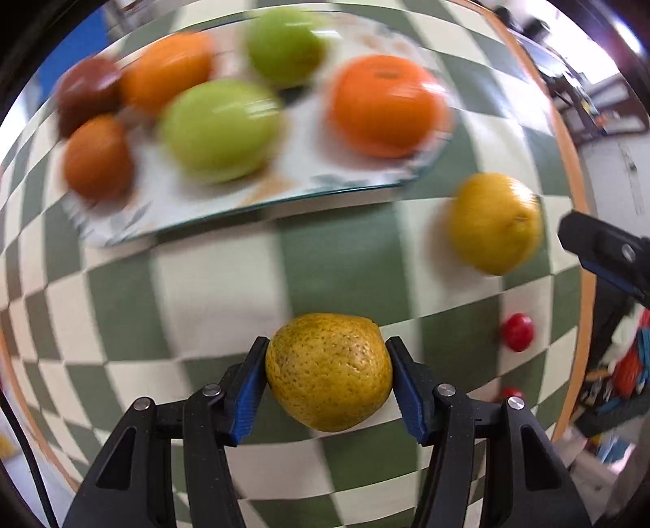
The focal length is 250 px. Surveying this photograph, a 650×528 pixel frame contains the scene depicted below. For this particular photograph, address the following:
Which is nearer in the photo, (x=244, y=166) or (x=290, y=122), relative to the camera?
(x=244, y=166)

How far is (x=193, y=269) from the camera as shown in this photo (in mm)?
138

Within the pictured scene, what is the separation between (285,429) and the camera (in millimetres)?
150

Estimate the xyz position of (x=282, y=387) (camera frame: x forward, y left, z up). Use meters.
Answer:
(0.088, 0.017, -0.043)

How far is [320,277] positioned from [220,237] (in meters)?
0.065

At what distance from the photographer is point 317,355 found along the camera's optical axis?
86mm

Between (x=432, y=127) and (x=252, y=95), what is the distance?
9.1 centimetres

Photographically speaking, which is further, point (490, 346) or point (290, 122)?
point (490, 346)

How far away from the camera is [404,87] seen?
0.088 metres

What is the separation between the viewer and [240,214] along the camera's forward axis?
5.49 inches

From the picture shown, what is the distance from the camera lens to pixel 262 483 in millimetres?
152

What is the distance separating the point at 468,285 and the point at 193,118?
0.631ft

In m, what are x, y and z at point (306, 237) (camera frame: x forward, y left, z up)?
(0.144, 0.012, 0.022)

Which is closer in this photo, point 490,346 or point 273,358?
point 273,358

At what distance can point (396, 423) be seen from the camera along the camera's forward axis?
0.520ft

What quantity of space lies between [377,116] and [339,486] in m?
0.263

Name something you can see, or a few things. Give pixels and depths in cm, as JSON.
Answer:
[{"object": "speckled yellow-green citrus fruit", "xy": [329, 372], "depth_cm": 8.3}, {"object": "patterned plate", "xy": [284, 183], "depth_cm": 12.6}, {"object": "yellow lemon", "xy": [494, 222], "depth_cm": 9.7}]

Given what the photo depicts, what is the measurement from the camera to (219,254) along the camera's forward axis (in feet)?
0.458
